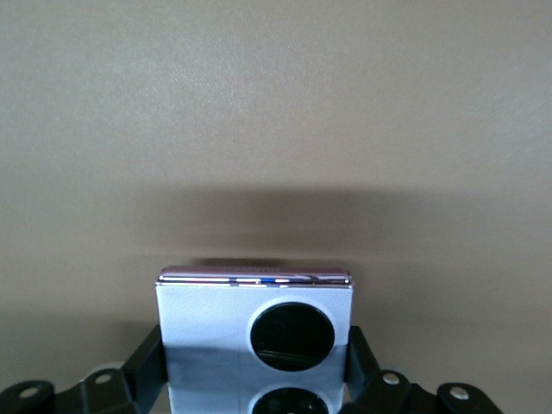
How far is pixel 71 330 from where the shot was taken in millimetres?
166

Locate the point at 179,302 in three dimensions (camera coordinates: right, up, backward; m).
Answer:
(-0.037, -0.034, -0.125)

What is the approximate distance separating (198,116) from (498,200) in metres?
0.149

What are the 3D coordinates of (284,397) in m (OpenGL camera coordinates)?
(0.002, -0.075, -0.133)

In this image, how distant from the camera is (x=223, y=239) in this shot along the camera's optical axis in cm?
16.0

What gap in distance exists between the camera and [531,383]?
18.3 cm

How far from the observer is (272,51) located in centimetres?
14.6

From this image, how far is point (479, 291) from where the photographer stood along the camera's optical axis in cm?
17.1

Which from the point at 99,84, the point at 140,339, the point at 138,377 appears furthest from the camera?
the point at 140,339

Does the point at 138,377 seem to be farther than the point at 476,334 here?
No

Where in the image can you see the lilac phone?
(256, 336)

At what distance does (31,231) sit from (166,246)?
63 millimetres

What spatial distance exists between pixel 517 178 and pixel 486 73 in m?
0.052

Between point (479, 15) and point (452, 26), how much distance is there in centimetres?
1.2

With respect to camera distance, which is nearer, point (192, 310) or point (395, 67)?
point (192, 310)

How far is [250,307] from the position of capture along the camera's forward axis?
124 mm

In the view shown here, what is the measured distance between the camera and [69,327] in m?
0.165

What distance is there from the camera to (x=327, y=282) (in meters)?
0.122
